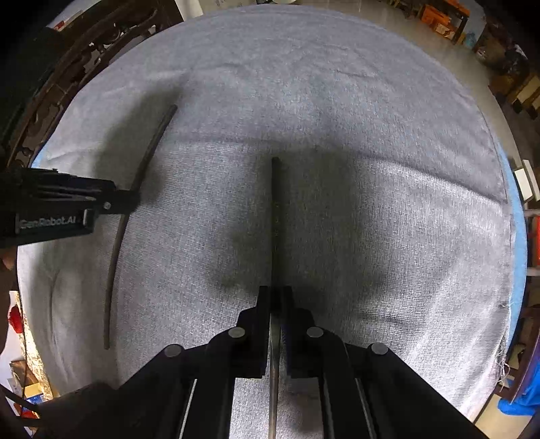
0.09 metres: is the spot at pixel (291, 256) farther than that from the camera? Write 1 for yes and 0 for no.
1

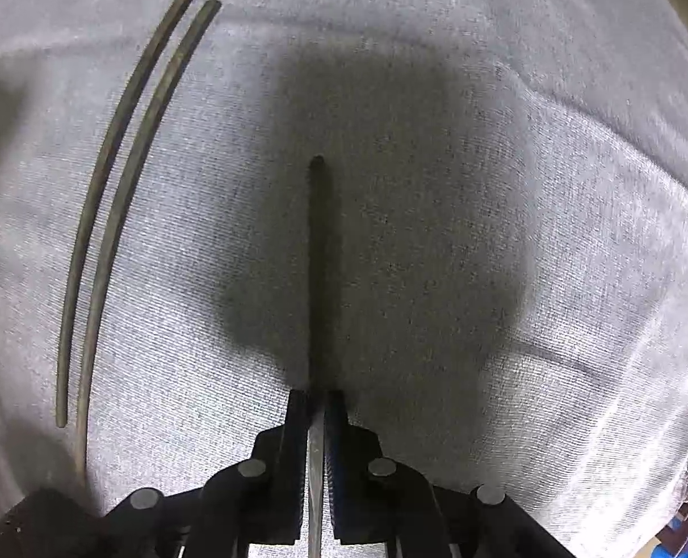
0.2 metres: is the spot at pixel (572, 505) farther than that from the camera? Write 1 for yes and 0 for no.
0

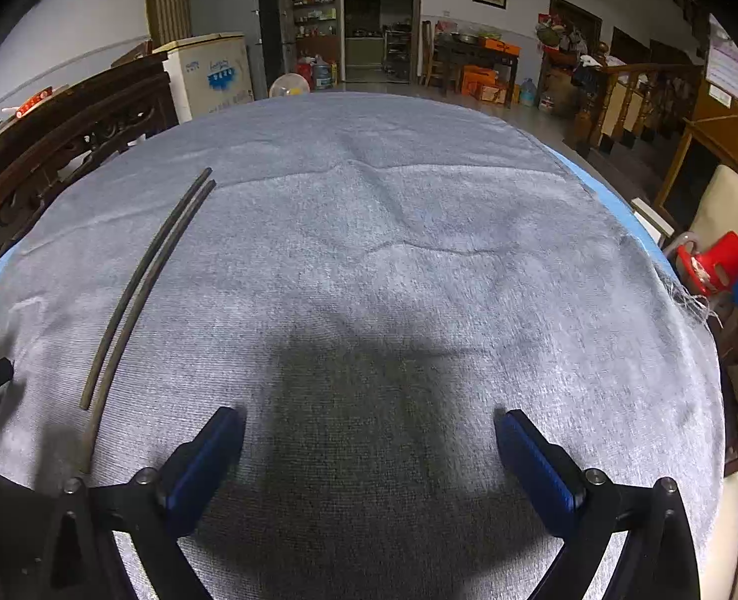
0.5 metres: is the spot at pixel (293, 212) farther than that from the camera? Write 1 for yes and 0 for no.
0

